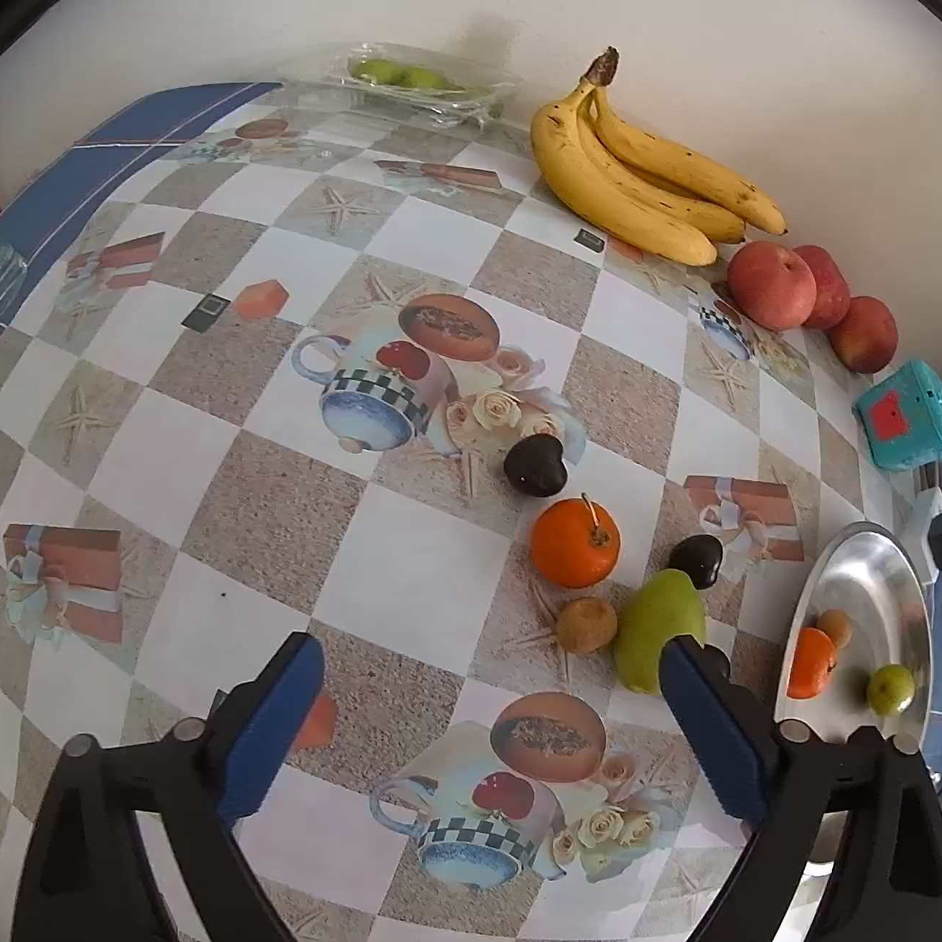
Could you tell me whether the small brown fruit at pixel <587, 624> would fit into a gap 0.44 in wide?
no
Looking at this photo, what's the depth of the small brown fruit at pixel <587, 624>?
6.5 in.
